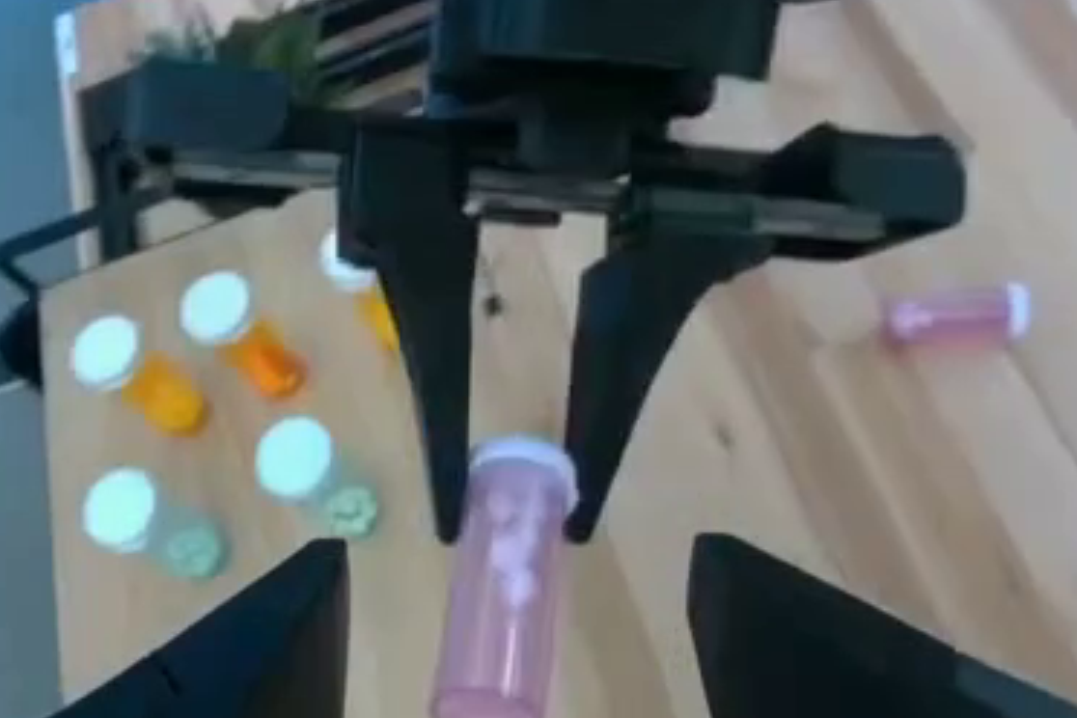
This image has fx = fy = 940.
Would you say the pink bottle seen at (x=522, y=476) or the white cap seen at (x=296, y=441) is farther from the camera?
The white cap

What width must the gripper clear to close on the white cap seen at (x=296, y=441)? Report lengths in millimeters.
25 mm

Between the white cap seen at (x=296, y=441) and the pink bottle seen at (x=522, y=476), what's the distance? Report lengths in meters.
0.119 m

